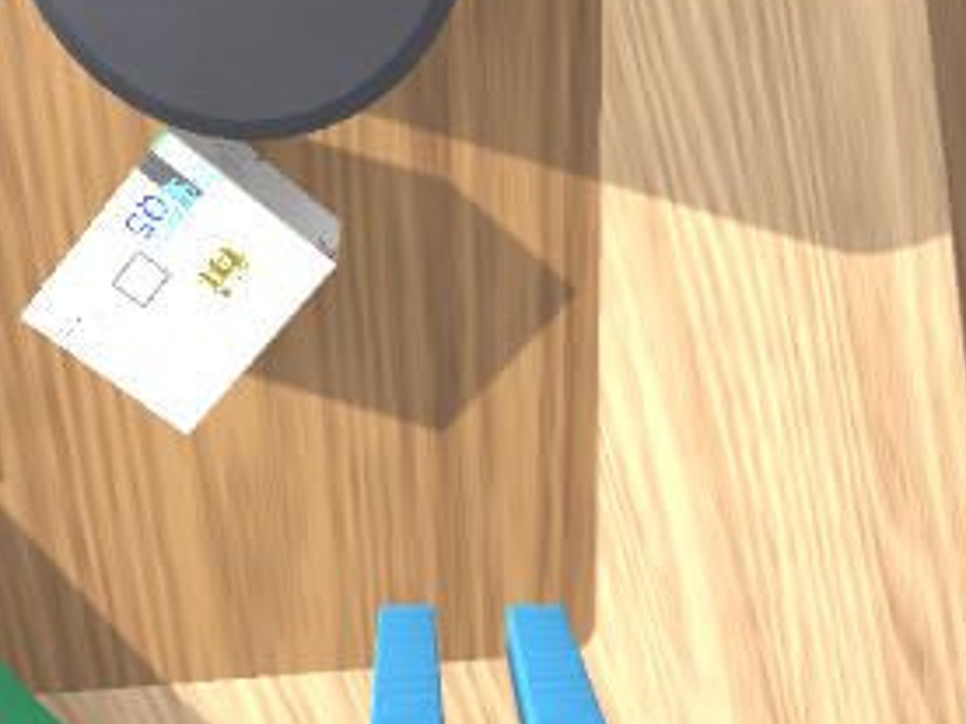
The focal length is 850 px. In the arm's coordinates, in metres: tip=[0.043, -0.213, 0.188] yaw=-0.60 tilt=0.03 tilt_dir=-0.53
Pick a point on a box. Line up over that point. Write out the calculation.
Box: at (187, 274)
Spot straight below the gripper: (421, 352)
Error right in the picture ≈ -0.062 m
Error up in the picture ≈ 0.041 m
Picture right, in the arm's axes = (cos(yaw), sin(yaw)) = (cos(-0.60), sin(-0.60)) = (0.825, -0.565)
Picture up, in the arm's axes = (-sin(yaw), cos(yaw)) = (0.565, 0.825)
Move = error right * picture right + error up * picture up = -0.062 * (0.825, -0.565) + 0.041 * (0.565, 0.825) = (-0.028, 0.069) m
New position = tip + move = (0.043, -0.213) + (-0.028, 0.069) = (0.015, -0.144) m
Distance to move = sqrt((-0.028)^2 + 0.069^2) = 0.074 m
Lined up before the move (within 0.02 m)? 0.074 >= 0.02, so no
